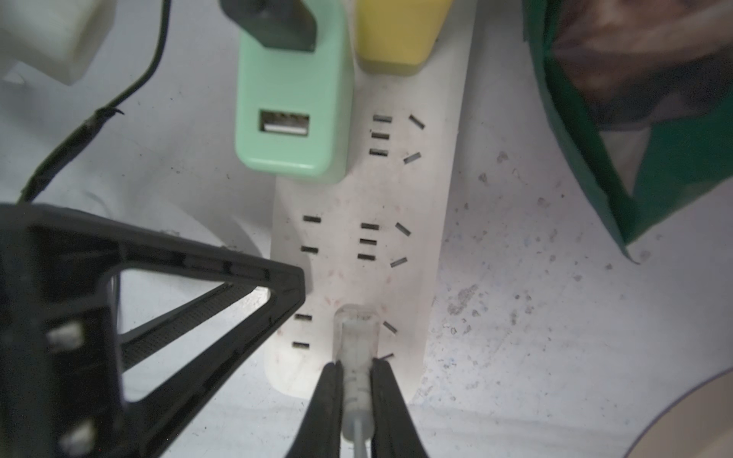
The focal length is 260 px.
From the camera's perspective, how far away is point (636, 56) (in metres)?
0.064

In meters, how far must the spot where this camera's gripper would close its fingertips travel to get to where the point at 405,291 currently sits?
0.036

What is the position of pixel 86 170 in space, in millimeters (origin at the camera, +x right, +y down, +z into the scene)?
(-148, -29, 138)

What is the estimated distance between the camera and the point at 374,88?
4.04 inches

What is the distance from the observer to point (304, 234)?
0.112m

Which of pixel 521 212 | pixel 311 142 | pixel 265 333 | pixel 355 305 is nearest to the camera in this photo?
pixel 311 142

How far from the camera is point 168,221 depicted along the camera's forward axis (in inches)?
5.52

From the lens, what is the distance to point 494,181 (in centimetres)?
13.3

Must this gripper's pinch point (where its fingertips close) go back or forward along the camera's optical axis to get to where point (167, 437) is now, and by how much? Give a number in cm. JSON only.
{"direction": "back", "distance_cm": 3.0}

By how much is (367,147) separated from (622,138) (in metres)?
0.080

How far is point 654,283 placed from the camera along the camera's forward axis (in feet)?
0.449

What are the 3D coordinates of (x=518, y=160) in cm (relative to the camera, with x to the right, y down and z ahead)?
(8.1, -3.3, 13.2)

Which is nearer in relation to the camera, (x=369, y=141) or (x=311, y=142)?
(x=311, y=142)

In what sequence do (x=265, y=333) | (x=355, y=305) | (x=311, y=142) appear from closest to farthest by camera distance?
(x=311, y=142)
(x=265, y=333)
(x=355, y=305)

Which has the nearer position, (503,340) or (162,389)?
(162,389)

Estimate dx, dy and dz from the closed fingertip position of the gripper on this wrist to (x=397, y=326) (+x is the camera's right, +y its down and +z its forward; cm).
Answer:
(1.6, -1.1, 1.7)

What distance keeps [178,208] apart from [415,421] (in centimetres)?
17.5

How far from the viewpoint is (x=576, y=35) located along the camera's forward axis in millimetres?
70

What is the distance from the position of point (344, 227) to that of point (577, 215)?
123 millimetres

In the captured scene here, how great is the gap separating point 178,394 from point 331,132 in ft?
0.256

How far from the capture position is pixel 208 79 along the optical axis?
0.131 m

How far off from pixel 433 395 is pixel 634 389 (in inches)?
4.40

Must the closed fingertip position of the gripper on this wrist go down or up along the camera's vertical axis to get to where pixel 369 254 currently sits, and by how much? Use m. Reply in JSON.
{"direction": "up", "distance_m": 0.040}

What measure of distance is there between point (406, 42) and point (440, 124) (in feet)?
0.107

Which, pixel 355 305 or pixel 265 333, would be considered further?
pixel 355 305

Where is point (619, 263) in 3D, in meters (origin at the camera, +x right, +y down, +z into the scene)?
(0.138, 0.017, 0.136)

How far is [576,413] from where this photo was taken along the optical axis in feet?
0.480
